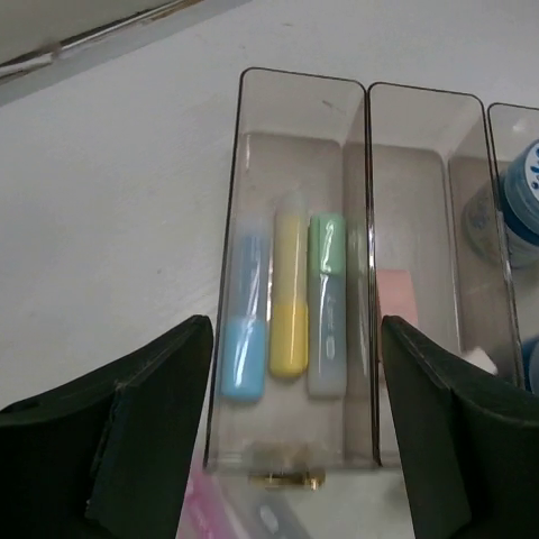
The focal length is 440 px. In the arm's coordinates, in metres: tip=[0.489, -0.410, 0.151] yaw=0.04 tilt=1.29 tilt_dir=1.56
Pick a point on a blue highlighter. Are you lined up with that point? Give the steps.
Blue highlighter: pixel (244, 354)
Spot straight below the gripper: (272, 380)
Error right in the picture ~ -0.018 m
Error up in the picture ~ 0.012 m
Picture right, in the arm's axes = (cos(yaw), sin(yaw)) = (cos(0.04), sin(0.04)) = (0.999, 0.040)
Picture up, in the arm's axes = (-sin(yaw), cos(yaw)) = (-0.040, 0.999)
Move = error right * picture right + error up * picture up = -0.018 * (0.999, 0.040) + 0.012 * (-0.040, 0.999) = (-0.018, 0.011) m
Goal = tip + move = (0.489, -0.410) + (-0.018, 0.011) = (0.471, -0.399) m
Distance to move = sqrt((-0.018)**2 + 0.011**2) = 0.021 m
Lined up (within 0.02 m)? 0.021 >= 0.02, so no
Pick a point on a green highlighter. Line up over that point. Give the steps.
Green highlighter: pixel (326, 235)
Spot straight below the gripper: (272, 380)
Error right in the picture ~ 0.029 m
Error up in the picture ~ 0.087 m
Picture right, in the arm's axes = (cos(yaw), sin(yaw)) = (cos(0.04), sin(0.04)) = (0.999, 0.040)
Picture up, in the arm's axes = (-sin(yaw), cos(yaw)) = (-0.040, 0.999)
Move = error right * picture right + error up * picture up = 0.029 * (0.999, 0.040) + 0.087 * (-0.040, 0.999) = (0.025, 0.088) m
Goal = tip + move = (0.489, -0.410) + (0.025, 0.088) = (0.514, -0.322) m
Distance to move = sqrt(0.025**2 + 0.088**2) = 0.091 m
Lined up to begin with (within 0.02 m)? 0.091 >= 0.02, so no
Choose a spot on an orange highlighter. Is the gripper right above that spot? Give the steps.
Orange highlighter: pixel (289, 322)
Spot straight below the gripper: (272, 380)
Error right in the picture ~ 0.007 m
Error up in the picture ~ 0.030 m
Picture right, in the arm's axes = (cos(yaw), sin(yaw)) = (cos(0.04), sin(0.04)) = (0.999, 0.040)
Picture up, in the arm's axes = (-sin(yaw), cos(yaw)) = (-0.040, 0.999)
Move = error right * picture right + error up * picture up = 0.007 * (0.999, 0.040) + 0.030 * (-0.040, 0.999) = (0.006, 0.030) m
Goal = tip + move = (0.489, -0.410) + (0.006, 0.030) = (0.495, -0.380) m
Distance to move = sqrt(0.006**2 + 0.030**2) = 0.031 m
Lined up (within 0.02 m)? 0.031 >= 0.02, so no
